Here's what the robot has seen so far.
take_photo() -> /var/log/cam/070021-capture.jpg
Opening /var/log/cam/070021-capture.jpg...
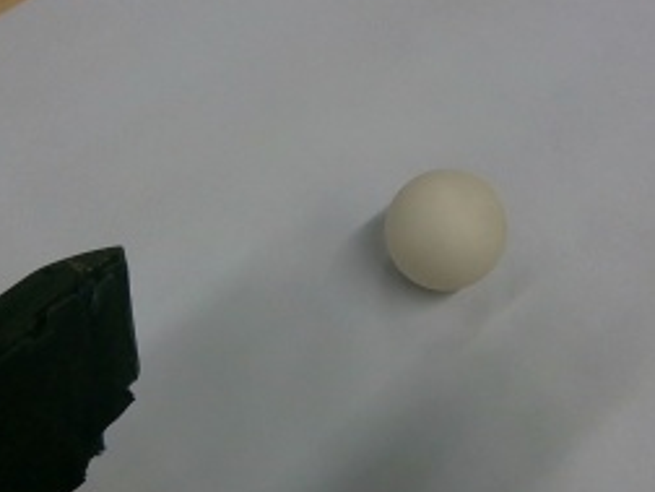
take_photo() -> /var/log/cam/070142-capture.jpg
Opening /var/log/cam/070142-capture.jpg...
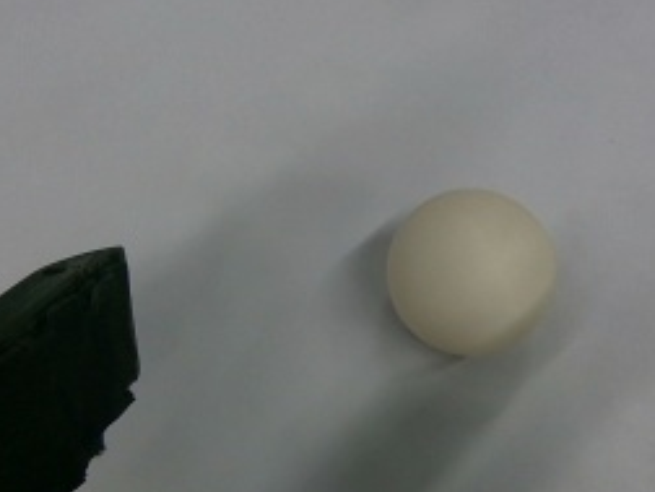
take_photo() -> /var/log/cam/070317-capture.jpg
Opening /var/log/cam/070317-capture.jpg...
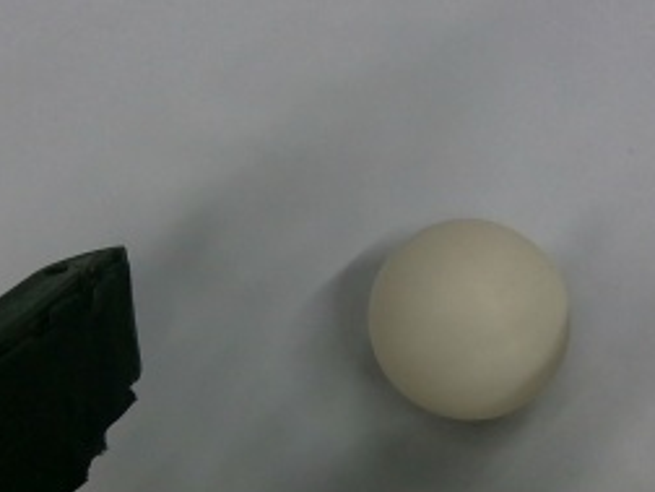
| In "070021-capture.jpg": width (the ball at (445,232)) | 4 cm |
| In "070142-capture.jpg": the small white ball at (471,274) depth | 12 cm |
